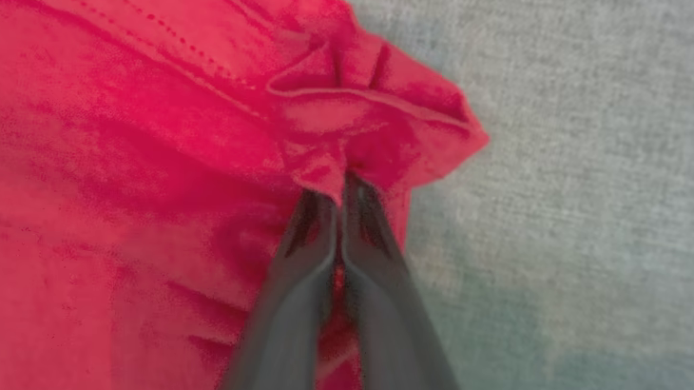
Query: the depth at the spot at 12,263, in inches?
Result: Roughly 4.1 in
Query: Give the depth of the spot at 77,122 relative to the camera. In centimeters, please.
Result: Roughly 9.8 cm
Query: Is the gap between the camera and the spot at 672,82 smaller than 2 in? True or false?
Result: False
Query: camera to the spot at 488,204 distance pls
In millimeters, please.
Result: Roughly 99 mm
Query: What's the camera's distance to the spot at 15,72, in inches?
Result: Roughly 3.8 in
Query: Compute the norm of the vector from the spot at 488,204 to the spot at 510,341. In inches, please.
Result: Roughly 1.2 in
